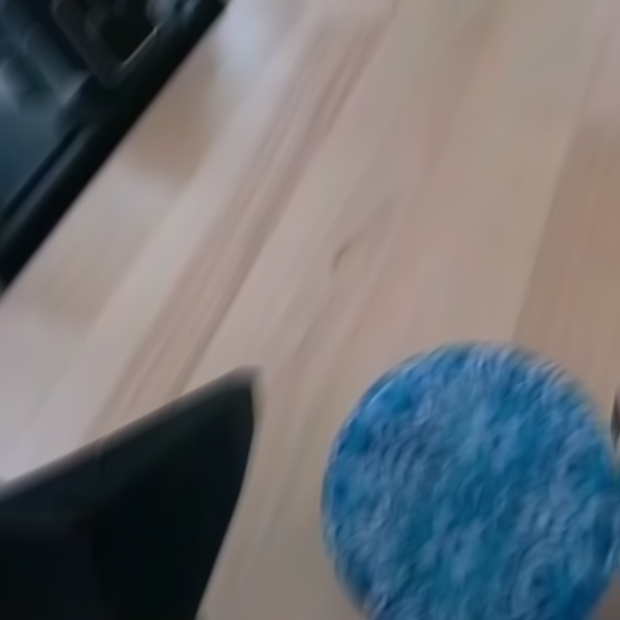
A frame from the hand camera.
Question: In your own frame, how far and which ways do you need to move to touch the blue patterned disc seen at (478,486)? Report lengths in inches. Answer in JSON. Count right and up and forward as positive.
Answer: {"right_in": 0.3, "up_in": -0.8, "forward_in": -0.1}

